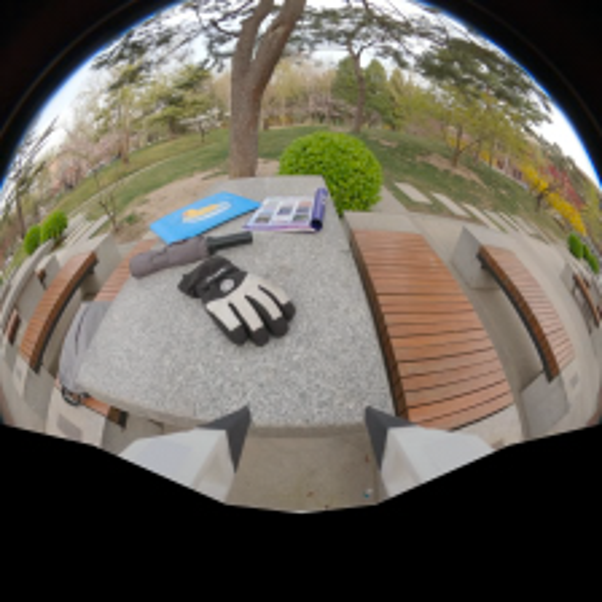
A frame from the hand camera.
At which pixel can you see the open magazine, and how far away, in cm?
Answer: (288,210), 71.8 centimetres
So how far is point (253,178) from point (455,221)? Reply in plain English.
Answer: The vector from point (253,178) to point (455,221) has a length of 291.0 centimetres.
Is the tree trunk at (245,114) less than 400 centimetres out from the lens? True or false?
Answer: True.
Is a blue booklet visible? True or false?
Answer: True.
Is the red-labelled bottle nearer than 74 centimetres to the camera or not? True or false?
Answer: No red-labelled bottle in view, so I can't say.
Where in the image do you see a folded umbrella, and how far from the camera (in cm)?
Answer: (189,253), 50.4 centimetres
